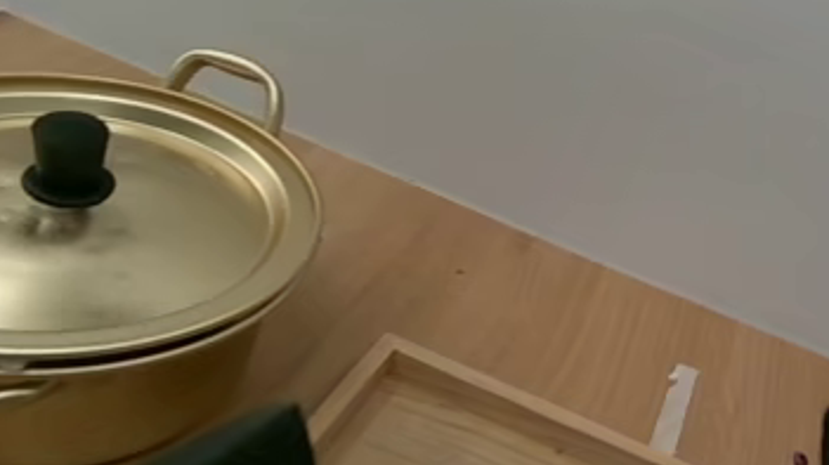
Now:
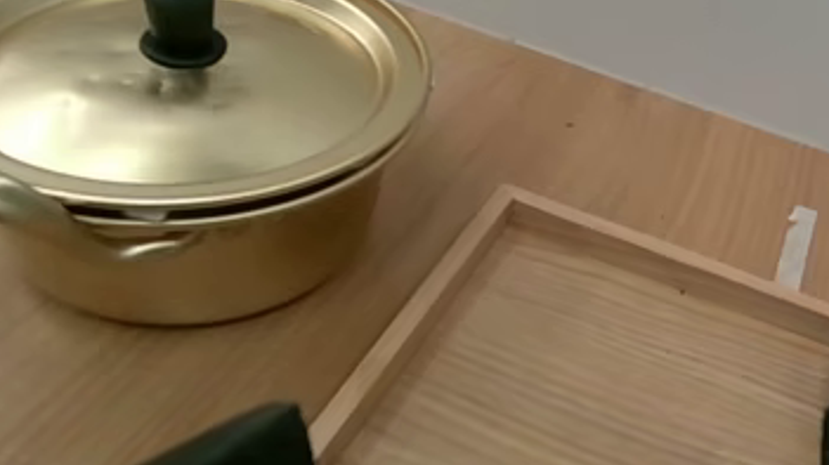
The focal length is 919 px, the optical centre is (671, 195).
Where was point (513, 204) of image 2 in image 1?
[395, 354]
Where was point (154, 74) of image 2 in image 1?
[33, 211]
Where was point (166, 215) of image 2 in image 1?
[25, 365]
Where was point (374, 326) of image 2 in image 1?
out of view
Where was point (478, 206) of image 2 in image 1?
[358, 355]
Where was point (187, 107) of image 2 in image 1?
[64, 248]
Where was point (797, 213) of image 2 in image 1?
[678, 372]
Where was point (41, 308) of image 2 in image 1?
out of view
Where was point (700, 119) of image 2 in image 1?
[590, 271]
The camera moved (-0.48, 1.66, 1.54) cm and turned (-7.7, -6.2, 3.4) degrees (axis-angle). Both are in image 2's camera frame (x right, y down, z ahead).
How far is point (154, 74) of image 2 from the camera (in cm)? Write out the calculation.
In image 1: (33, 211)
Lens distortion: too large to triangulate
Depth by eye ~ 31.1 cm
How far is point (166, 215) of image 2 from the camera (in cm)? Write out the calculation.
In image 1: (25, 365)
Lens distortion: too large to triangulate
Depth by eye ~ 26.8 cm
